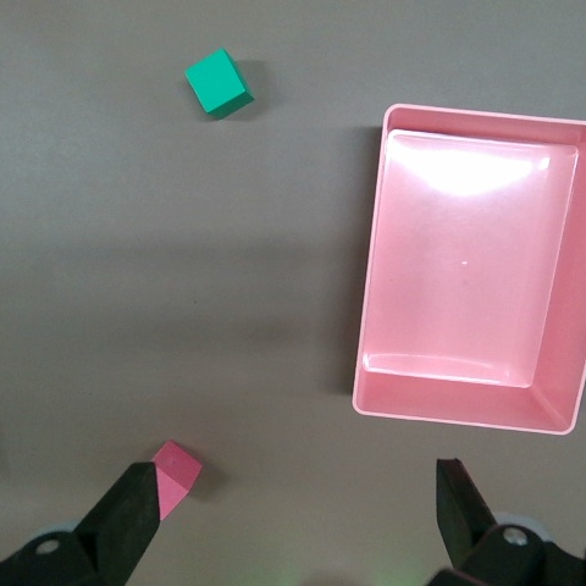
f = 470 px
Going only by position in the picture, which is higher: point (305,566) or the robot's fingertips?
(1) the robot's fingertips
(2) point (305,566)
1
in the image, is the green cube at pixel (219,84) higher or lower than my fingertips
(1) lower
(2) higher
2
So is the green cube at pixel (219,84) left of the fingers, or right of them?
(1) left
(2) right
1
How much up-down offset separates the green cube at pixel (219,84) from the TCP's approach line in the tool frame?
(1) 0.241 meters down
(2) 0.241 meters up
2
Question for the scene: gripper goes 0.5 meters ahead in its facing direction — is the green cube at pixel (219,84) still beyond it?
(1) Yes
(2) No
2
